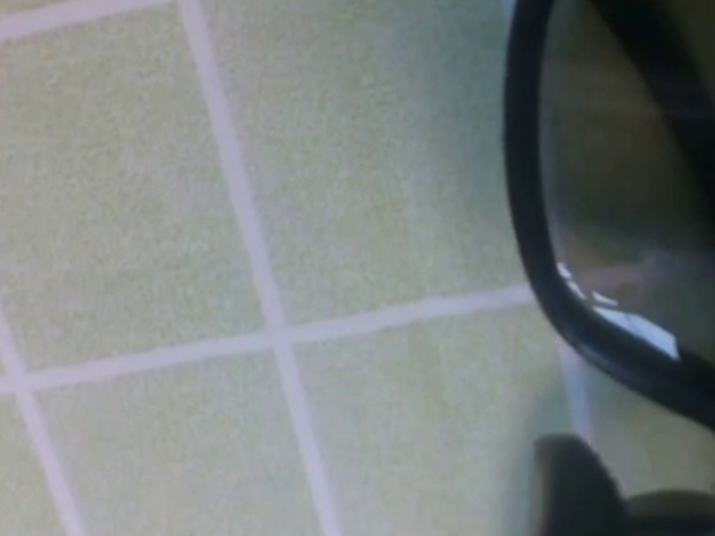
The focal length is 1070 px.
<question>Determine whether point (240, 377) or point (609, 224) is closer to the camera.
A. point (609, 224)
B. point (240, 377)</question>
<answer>A</answer>
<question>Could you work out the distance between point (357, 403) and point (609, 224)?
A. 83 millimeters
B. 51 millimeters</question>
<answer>B</answer>
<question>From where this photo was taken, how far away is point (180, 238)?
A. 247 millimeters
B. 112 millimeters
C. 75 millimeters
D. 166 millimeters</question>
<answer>D</answer>
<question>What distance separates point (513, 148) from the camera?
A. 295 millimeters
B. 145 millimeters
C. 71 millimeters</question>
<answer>B</answer>
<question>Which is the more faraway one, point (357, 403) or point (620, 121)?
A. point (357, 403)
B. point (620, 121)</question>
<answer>A</answer>
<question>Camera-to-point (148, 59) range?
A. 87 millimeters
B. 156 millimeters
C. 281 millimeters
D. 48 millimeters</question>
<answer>B</answer>
